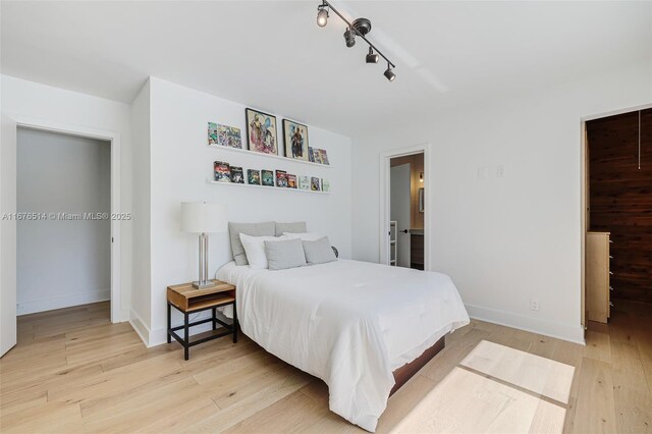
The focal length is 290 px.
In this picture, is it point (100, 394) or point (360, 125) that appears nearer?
point (100, 394)

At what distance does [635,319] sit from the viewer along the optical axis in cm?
331

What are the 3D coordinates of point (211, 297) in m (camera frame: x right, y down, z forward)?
(-1.08, 0.76, 2.73)

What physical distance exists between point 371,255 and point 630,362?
2.88 meters

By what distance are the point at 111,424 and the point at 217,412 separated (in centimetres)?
59

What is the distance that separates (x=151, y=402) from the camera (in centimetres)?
188

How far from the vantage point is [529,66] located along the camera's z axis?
255 cm

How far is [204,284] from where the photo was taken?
8.84ft

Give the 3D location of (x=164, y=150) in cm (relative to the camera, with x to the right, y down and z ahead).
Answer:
(-157, -65, 281)

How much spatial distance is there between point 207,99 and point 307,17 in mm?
1647

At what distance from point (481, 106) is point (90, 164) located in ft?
16.8

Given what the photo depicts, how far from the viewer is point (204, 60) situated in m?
2.47

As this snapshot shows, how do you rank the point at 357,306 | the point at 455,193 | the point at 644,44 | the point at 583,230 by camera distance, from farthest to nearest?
the point at 455,193
the point at 583,230
the point at 644,44
the point at 357,306

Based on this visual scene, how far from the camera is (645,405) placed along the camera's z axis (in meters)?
1.81

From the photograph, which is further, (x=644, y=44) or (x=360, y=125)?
(x=360, y=125)

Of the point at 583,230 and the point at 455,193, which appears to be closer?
the point at 583,230

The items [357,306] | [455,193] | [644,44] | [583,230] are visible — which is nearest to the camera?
[357,306]

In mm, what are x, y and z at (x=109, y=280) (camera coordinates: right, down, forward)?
(-3118, 917, 4172)

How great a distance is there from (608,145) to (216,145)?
5.20 metres

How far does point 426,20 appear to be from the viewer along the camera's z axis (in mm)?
1964

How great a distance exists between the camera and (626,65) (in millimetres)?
2539

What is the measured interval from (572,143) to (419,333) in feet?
8.04

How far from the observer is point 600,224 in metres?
4.14
